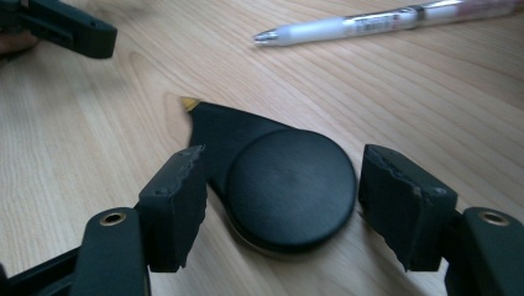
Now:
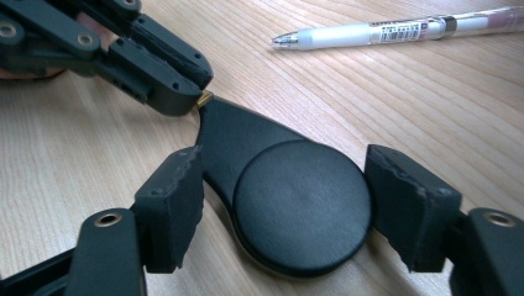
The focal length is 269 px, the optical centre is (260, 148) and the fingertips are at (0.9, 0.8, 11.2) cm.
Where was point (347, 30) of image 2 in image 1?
[324, 24]
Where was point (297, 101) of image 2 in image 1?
[276, 94]
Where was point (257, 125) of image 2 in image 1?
[243, 121]
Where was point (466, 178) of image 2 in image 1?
[433, 157]
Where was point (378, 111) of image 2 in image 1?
[352, 99]
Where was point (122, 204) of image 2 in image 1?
[114, 194]
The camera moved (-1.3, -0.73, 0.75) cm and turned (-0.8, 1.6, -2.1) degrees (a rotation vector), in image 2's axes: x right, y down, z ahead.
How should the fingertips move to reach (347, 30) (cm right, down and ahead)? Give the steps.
Match in image 1: (324, 24)
Lens distortion: small
Without the rotation = (324, 24) rotated by (0.8, -1.6, 2.1) degrees = (321, 23)
Parallax in x = 321 - 347 = -26 px
Pixels from centre = 321 - 260 = 61 px
Depth = (focal length × move right - pixels from centre × move ahead) / parallax = (269 × (-1.3) - 61 × 0.75) / (-26) = (-349.7 - 45.75) / (-26) = -395.45 / (-26) = 15.2 cm
Right of the camera ≈ 5.0 cm
Down from the camera ≈ -6.8 cm
Offset = (right, down, depth) - fingertips = (5.0, -6.8, 15.2) - (0.9, 0.8, 11.2) = (4.1, -7.6, 4.0) cm
Between the fingers? no
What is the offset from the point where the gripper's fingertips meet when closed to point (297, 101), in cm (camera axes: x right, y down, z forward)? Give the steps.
Match in image 1: (276, 94)
Lens distortion: small
Without the rotation = (276, 94) rotated by (0.8, -1.6, 2.1) degrees = (271, 91)
Parallax in x = 271 - 297 = -26 px
Pixels from centre = 271 - 260 = 11 px
Depth = (focal length × move right - pixels from centre × move ahead) / parallax = (269 × (-1.3) - 11 × 0.75) / (-26) = (-349.7 - 8.25) / (-26) = -357.95 / (-26) = 13.8 cm
Right of the camera = (x - centre x) × depth / focal length = (297 - 260) × 13.8 / 269 = 1.9 cm
Down from the camera = (y - centre y) × depth / focal length = (101 - 148) × 13.8 / 269 = -2.4 cm
Offset = (right, down, depth) - fingertips = (1.9, -2.4, 13.8) - (0.9, 0.8, 11.2) = (1.0, -3.2, 2.6) cm
Between the fingers? no
